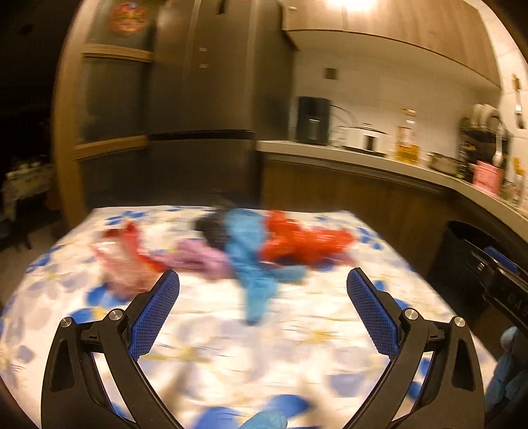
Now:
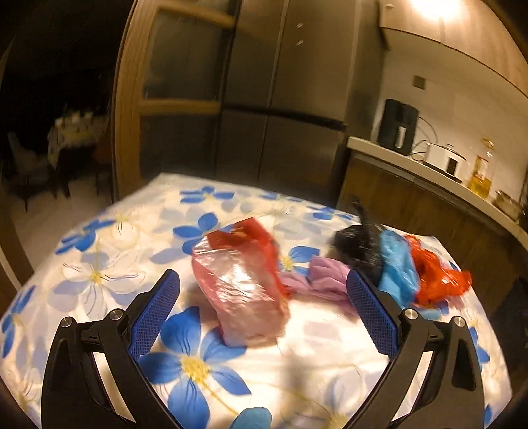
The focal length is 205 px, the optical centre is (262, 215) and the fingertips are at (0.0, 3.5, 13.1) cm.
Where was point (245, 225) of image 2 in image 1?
[127, 223]
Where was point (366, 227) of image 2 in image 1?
[218, 211]
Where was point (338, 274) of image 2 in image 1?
[194, 248]
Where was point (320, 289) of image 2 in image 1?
[182, 260]
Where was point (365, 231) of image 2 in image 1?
[216, 214]
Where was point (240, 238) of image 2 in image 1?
[120, 231]
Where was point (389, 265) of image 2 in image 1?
[231, 235]
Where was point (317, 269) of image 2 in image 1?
[179, 246]
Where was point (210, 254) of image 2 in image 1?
[105, 245]
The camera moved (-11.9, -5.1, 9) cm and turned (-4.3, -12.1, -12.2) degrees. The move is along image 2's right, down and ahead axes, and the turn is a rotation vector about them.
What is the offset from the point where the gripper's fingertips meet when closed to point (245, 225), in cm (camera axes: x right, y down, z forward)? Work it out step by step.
In image 1: (127, 223)
Lens distortion: too large to triangulate
Depth ~ 18.5 cm
Right of the camera = (x - centre x) * depth / focal length = (245 - 262) * 18.5 / 205 = -1.5 cm
Down from the camera = (y - centre y) * depth / focal length = (225 - 215) * 18.5 / 205 = 0.9 cm
Offset = (right, down, depth) - fingertips = (-1.5, 0.9, 18.5) - (0.0, 3.5, 13.1) = (-1.5, -2.6, 5.4) cm
Between the fingers? no
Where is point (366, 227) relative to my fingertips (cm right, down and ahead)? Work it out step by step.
In image 1: (218, 211)
Lens distortion: too large to triangulate
Depth ~ 21.4 cm
Right of the camera ~ 11.9 cm
Down from the camera ~ 1.3 cm
Offset = (right, down, depth) - fingertips = (11.9, 1.3, 21.4) - (0.0, 3.5, 13.1) = (11.9, -2.2, 8.3) cm
Between the fingers? no
